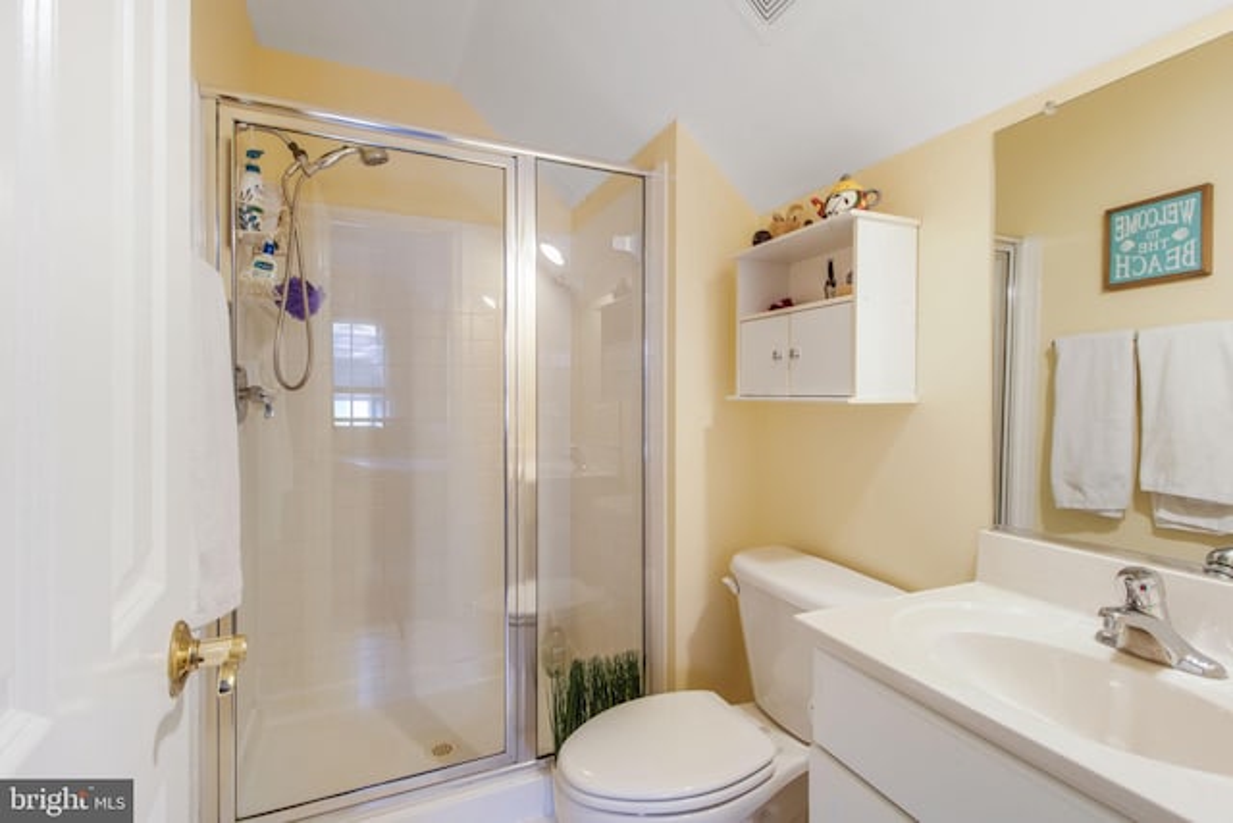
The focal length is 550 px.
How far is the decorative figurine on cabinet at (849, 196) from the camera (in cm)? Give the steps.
Opposite edges: (810, 204), (879, 190)
True size ~ 16.8 cm
Apparent size = sqrt((879 - 810)**2 + (204 - 190)**2) = 70 px
Distance from the camera = focal length * true size / apparent size = 550 * 16.8 / 70 = 132.0 cm
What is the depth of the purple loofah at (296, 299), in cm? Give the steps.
Opposite edges: (274, 298), (323, 298)
True size ~ 16.3 cm
Apparent size = 323 - 274 = 49 px
Distance from the camera = focal length * true size / apparent size = 550 * 16.3 / 49 = 183.0 cm
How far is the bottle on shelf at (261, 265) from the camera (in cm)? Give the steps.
Opposite edges: (273, 240), (258, 284)
True size ~ 12.8 cm
Apparent size = sqrt((273 - 258)**2 + (284 - 240)**2) = 46 px
Distance from the camera = focal length * true size / apparent size = 550 * 12.8 / 46 = 153.0 cm
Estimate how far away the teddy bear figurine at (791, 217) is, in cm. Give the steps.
Opposite edges: (768, 228), (813, 210)
True size ~ 13.9 cm
Apparent size = sqrt((813 - 768)**2 + (228 - 210)**2) = 48 px
Distance from the camera = focal length * true size / apparent size = 550 * 13.9 / 48 = 159.3 cm
